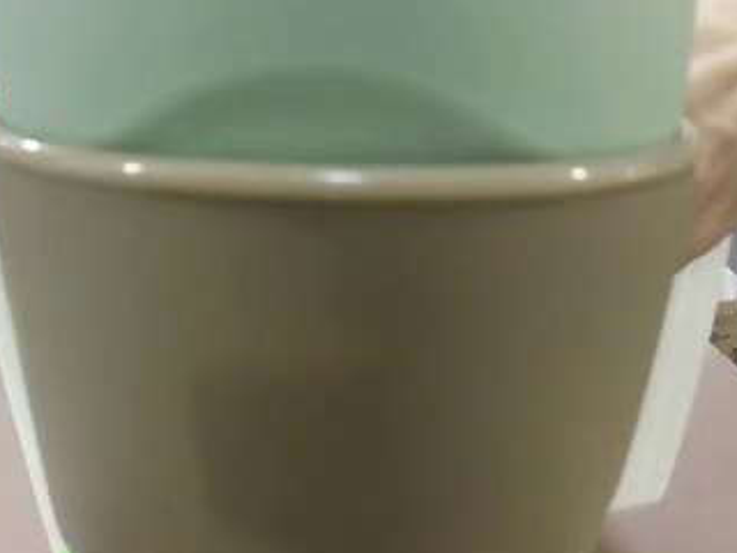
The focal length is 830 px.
### Estimate, in the real 3D scene, the distance from the point at (325,33) to the point at (284,491). Roughly is fine.
~40 millimetres.

### Depth reading at the point at (348,309)? Roughly is fine.
~64 millimetres.

### Not the pixel distance, the real one: how far is the point at (411,194) from the point at (348,309)? Roughly is fine.
~10 millimetres.

### What's the distance to the point at (325,33) from the camera position? Roughly is fine.
~60 millimetres.

### Range to the point at (284,491)? Roughly is fine.
~72 millimetres.

### Quick one: depth of the point at (153,482)? Roughly is fine.
~74 millimetres.

### How much distance separates the camera from the point at (560,127)? Roughly is fine.
~66 millimetres.

### Tell me the distance from the viewpoint to the point at (150,61). Roughly is fine.
~62 millimetres.

